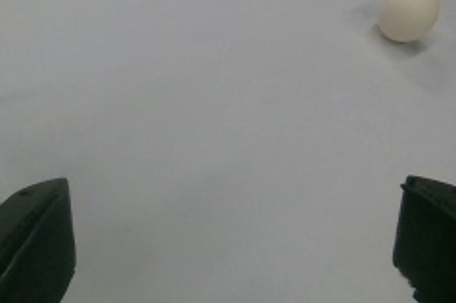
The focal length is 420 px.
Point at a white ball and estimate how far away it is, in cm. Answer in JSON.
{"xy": [409, 12], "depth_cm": 28.2}
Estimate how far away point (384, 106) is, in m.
0.274
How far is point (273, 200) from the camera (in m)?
0.227
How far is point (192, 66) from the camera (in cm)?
27.5
